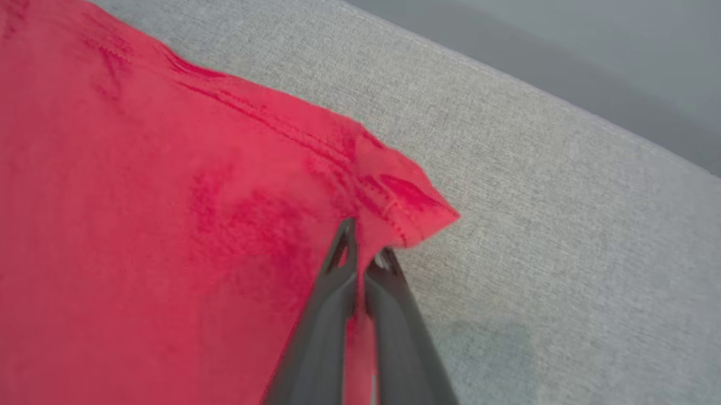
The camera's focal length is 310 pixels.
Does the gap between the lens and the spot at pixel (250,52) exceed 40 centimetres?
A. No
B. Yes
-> A
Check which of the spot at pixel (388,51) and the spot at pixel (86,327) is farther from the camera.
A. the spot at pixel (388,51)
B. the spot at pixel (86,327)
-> A
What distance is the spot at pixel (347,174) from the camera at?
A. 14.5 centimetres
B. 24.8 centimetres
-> A
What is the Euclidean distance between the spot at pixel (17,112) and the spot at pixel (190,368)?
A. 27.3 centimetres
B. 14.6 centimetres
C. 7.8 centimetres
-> B
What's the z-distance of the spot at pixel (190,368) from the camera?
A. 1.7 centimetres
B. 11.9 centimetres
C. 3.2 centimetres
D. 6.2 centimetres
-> B
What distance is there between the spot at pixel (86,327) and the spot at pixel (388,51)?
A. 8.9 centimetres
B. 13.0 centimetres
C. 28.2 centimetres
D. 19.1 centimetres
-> D
